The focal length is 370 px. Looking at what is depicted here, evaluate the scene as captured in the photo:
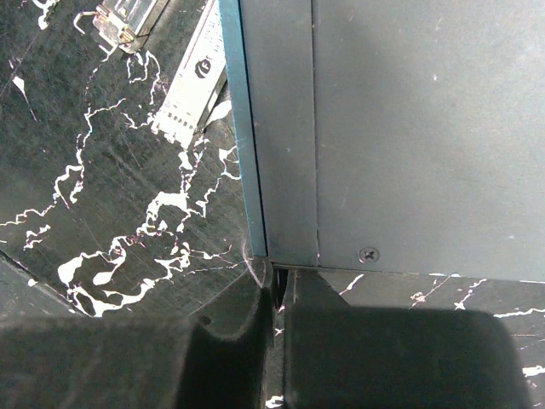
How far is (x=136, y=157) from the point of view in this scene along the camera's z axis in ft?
0.521

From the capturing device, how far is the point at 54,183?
176 millimetres

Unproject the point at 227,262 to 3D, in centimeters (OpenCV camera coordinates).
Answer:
(-2.1, 2.7, 17.7)

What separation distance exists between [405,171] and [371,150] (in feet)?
0.033

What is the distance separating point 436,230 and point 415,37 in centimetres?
4.8

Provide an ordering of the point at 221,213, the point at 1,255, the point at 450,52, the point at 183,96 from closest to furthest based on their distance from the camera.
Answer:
the point at 450,52
the point at 183,96
the point at 221,213
the point at 1,255

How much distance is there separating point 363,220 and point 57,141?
0.447ft

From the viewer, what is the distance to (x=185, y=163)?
15.5 centimetres

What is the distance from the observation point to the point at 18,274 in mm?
220

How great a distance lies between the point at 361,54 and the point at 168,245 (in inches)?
5.26

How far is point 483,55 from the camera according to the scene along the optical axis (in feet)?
0.236

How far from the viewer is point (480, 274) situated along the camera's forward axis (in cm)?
9.8

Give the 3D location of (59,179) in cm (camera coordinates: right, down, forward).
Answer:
(-9.6, -1.1, 17.5)

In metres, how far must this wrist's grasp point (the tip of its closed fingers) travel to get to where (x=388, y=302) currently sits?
0.059

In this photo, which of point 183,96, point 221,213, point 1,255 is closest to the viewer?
point 183,96

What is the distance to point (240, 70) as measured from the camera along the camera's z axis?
0.087 metres

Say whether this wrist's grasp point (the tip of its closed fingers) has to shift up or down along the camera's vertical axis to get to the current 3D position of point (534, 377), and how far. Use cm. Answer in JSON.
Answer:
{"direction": "down", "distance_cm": 6.7}

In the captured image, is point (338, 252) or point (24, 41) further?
point (24, 41)

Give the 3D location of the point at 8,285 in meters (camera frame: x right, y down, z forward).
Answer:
(-0.155, 0.048, 0.228)

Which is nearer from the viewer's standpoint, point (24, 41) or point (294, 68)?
point (294, 68)

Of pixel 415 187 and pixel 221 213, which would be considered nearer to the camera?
pixel 415 187

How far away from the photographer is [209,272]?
0.183m

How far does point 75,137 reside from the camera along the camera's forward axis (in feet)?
0.528

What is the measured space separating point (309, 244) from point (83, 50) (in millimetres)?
110

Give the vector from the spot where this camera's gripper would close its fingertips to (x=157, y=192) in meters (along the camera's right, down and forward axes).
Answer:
(-0.055, -0.024, 0.017)

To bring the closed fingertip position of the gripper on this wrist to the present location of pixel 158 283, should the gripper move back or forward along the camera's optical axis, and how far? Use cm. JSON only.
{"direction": "forward", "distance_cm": 4.6}

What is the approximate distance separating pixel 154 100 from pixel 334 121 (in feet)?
0.277
